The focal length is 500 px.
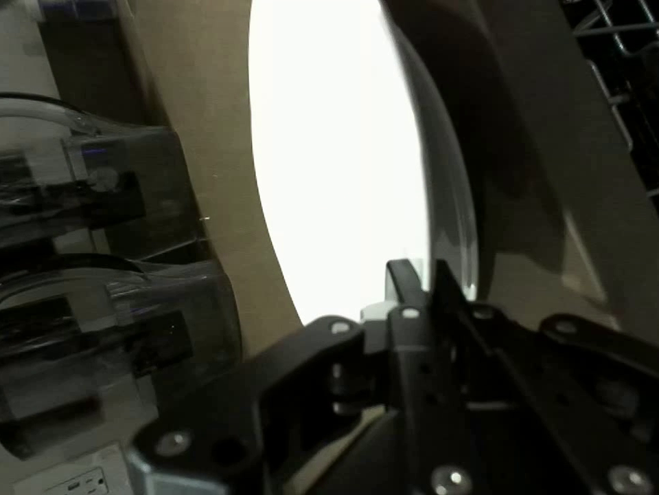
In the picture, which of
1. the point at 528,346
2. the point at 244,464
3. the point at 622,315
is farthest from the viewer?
the point at 622,315

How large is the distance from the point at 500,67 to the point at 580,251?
6.5 cm

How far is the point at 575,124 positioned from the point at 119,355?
522mm

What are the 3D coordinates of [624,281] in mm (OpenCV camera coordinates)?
(94, 11, 160)

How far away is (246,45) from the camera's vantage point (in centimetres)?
35.6

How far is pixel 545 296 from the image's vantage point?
0.172m

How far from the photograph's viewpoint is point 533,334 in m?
0.123

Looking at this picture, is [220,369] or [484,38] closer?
[484,38]

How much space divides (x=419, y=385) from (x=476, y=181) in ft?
0.365

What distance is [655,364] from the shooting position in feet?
0.348

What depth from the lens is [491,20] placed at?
16.9 cm

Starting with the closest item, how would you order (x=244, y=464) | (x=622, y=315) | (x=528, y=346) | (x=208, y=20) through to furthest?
1. (x=244, y=464)
2. (x=528, y=346)
3. (x=622, y=315)
4. (x=208, y=20)

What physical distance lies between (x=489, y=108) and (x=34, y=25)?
823 mm

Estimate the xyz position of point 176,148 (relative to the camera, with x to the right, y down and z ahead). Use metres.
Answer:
(-0.187, -0.120, 0.613)

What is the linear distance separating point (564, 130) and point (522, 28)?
0.038 meters

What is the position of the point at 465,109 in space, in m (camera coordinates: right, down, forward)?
(0.049, -0.050, 0.181)

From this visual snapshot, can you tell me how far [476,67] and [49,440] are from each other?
1.849ft

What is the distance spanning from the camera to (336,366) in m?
0.116

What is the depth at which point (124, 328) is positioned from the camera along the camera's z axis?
21.67 inches

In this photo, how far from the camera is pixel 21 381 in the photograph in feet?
1.606

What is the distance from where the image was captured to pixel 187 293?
1.844 ft

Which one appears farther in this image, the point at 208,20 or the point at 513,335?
the point at 208,20

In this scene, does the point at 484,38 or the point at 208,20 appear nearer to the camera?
the point at 484,38
